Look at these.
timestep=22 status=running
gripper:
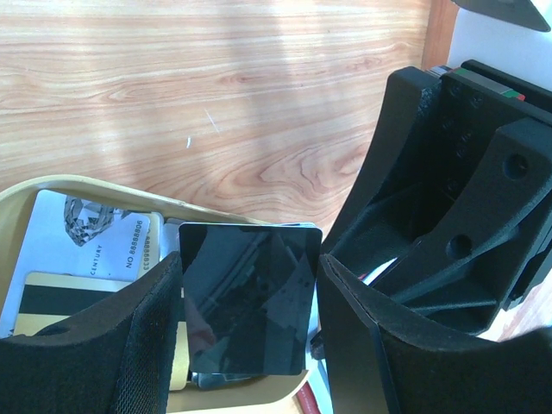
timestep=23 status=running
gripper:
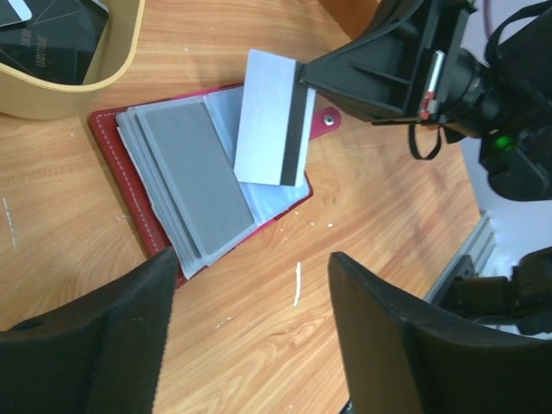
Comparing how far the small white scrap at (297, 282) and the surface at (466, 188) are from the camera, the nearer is the small white scrap at (297, 282).
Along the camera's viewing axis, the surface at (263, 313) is 256 mm out.
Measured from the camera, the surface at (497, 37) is 313 mm away.
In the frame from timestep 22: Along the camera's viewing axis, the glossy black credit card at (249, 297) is 149 mm out.
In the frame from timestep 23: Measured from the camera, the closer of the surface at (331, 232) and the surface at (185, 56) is the surface at (185, 56).
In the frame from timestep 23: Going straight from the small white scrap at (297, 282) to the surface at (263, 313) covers 45 mm.
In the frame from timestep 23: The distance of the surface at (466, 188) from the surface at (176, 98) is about 599 mm.
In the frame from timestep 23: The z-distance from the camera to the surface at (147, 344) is 101 mm.
